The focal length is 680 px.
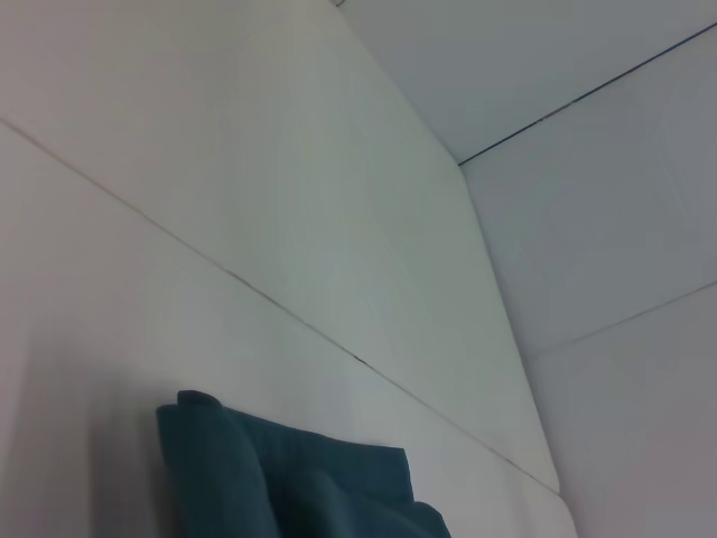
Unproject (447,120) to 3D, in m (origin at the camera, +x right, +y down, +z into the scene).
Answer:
(0.151, -0.242, 1.075)

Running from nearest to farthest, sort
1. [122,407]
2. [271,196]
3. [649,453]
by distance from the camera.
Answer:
[122,407]
[271,196]
[649,453]

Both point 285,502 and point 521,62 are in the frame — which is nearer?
point 285,502

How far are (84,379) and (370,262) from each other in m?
0.36

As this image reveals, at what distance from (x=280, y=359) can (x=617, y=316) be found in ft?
2.03

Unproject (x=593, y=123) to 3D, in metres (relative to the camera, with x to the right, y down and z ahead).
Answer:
(0.362, -0.225, 1.031)

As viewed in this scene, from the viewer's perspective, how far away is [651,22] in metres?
0.97

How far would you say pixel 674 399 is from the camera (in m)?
0.82

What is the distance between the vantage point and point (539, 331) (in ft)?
3.15

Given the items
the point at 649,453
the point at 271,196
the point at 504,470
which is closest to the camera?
the point at 271,196

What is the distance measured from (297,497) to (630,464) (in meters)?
0.63

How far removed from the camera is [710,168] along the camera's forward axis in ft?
2.93

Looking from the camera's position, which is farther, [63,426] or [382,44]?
[382,44]

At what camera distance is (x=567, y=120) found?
106.2 cm

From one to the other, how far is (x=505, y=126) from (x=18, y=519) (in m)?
0.99

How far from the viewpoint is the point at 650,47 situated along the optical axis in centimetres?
99.6

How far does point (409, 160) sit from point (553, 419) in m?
0.39

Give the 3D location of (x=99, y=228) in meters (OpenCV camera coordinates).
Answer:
(-0.121, -0.022, 0.330)

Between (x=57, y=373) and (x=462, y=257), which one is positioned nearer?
(x=57, y=373)

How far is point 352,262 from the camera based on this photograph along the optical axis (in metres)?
0.58

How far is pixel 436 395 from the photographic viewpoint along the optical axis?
615mm

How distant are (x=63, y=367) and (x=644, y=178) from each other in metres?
0.86

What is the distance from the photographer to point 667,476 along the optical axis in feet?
2.59
